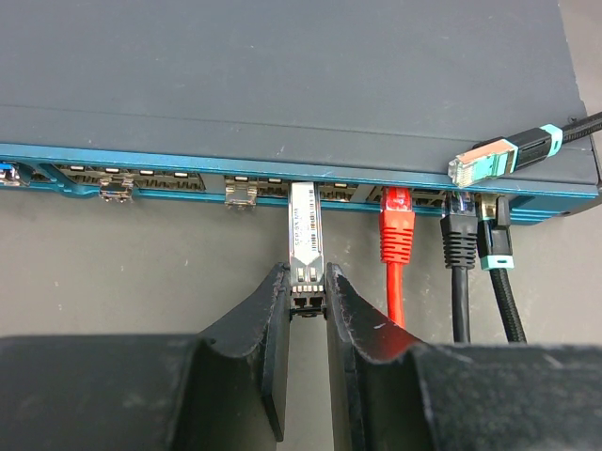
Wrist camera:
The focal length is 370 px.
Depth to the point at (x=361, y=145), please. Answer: 0.150 m
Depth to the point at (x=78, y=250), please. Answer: 0.167 m
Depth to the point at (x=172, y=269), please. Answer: 0.169 m
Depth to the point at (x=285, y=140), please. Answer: 0.147 m
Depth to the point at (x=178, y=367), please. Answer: 0.033 m
